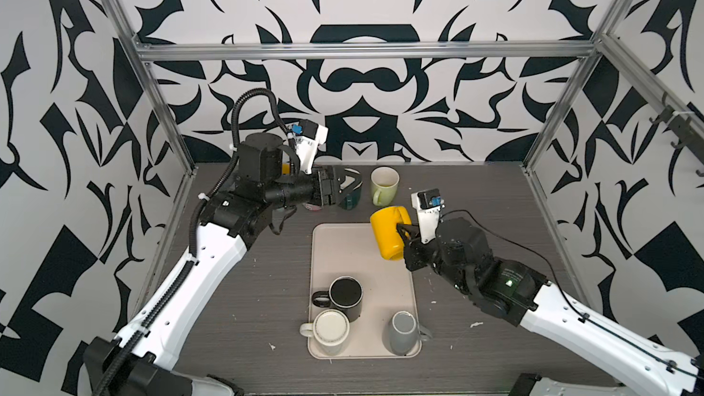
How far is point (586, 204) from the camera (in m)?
1.001
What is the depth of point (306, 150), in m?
0.629
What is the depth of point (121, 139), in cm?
92.0
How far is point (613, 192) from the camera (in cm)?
89.8
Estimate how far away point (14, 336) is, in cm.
61.1
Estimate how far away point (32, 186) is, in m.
0.648
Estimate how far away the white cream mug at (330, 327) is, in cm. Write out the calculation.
Physical size ≈ 9.0 cm
Edges: (317, 343), (343, 311)
Apparent size = √((343 − 317)² + (343 − 311)²) = 41 px
Focal length ≈ 360 px
Distance = focal length × physical size / apparent size = 360 × 9.0 / 41 = 79.0 cm
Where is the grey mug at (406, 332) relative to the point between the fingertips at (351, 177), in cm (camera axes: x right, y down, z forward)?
11.9, 32.8, 8.3
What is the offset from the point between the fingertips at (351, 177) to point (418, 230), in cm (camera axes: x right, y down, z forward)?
11.8, 9.9, -5.4
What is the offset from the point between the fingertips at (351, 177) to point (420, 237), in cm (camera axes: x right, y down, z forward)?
12.1, 11.1, -5.7
